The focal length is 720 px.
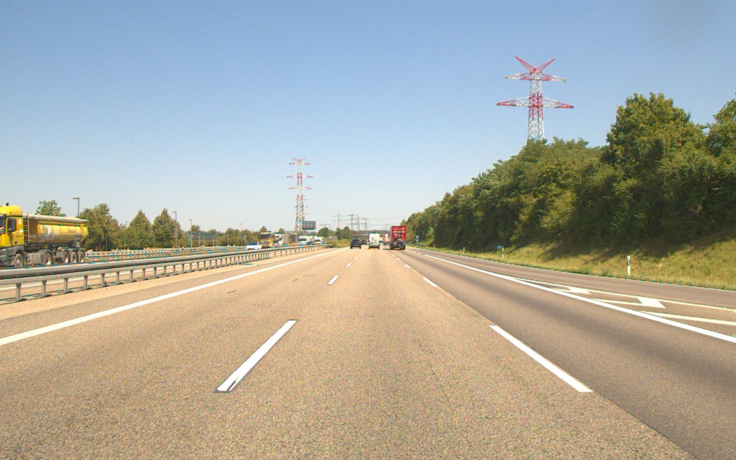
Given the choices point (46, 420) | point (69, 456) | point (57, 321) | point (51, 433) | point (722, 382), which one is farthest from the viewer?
point (57, 321)

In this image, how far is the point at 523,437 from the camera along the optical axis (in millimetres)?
5679

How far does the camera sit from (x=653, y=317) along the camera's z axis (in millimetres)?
15237

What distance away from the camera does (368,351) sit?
1014cm

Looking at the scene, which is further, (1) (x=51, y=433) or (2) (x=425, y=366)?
(2) (x=425, y=366)

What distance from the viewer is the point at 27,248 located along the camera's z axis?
4272 cm

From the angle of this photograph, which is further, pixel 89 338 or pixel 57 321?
pixel 57 321

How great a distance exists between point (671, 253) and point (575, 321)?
26.7 meters

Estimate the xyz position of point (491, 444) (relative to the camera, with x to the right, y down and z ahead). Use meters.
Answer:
(0.95, 1.58, 5.54)

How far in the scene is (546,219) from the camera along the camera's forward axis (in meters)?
63.2

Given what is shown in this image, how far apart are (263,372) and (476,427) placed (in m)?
3.24

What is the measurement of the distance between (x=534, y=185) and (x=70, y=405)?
73333 millimetres

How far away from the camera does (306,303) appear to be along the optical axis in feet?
58.0

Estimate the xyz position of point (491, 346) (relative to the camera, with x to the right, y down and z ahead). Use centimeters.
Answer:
(185, 167, 1077)

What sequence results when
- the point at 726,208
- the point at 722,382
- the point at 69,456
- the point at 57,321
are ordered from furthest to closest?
the point at 726,208
the point at 57,321
the point at 722,382
the point at 69,456

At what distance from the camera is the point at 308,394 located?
7.27 m

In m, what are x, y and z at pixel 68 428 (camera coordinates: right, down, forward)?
(-2.39, 1.51, 5.81)

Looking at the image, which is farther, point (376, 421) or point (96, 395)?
point (96, 395)

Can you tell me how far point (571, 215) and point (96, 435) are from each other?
53.2 meters

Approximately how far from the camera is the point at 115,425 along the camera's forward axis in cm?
602

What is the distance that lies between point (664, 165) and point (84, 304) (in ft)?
113

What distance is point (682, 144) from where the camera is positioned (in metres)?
46.7

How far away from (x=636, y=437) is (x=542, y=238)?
62.4 m
